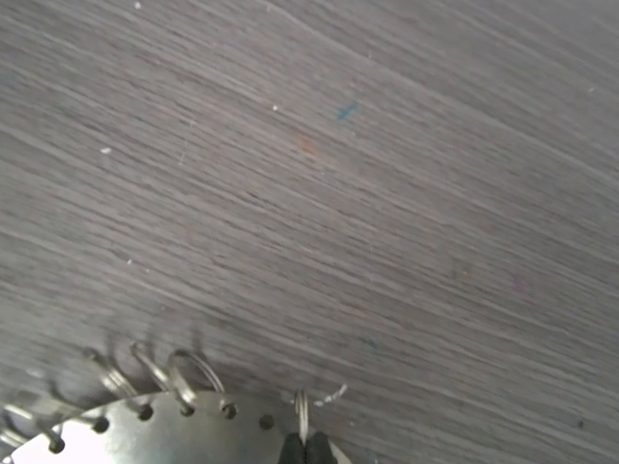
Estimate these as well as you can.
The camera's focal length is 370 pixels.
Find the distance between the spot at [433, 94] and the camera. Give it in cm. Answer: 13.8 cm
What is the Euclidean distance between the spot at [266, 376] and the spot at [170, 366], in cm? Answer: 2.9 cm
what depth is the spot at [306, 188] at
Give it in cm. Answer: 12.5 cm
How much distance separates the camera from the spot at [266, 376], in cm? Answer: 11.5 cm
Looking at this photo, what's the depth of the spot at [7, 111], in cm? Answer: 11.0 cm
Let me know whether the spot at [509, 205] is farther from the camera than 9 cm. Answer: yes
